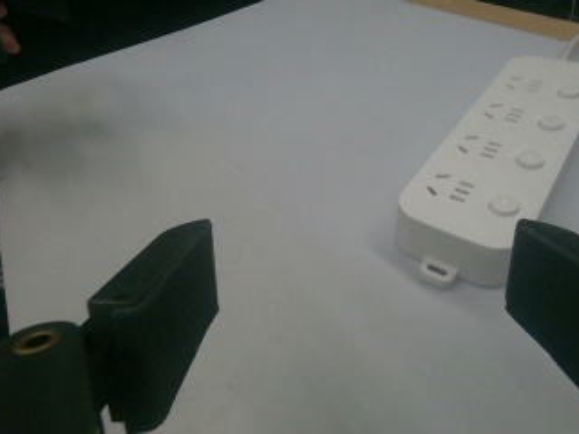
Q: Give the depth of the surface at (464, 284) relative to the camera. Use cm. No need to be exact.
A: 20 centimeters
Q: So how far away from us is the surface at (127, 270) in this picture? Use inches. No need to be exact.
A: 3 inches
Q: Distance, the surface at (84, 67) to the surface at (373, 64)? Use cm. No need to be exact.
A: 36 centimeters
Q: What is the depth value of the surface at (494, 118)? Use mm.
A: 242 millimeters
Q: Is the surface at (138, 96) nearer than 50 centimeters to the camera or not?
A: Yes
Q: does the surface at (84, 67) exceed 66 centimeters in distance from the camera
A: No
